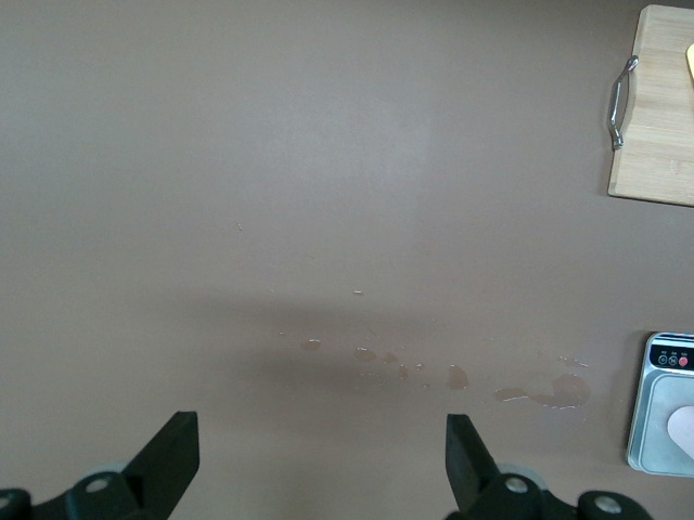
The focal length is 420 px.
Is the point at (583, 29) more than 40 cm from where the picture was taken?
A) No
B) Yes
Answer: B)
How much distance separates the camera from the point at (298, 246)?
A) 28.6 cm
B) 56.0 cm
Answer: B)
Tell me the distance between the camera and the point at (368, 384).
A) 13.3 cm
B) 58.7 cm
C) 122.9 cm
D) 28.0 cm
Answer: B)
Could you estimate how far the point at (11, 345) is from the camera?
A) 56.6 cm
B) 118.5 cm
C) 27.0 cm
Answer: A)
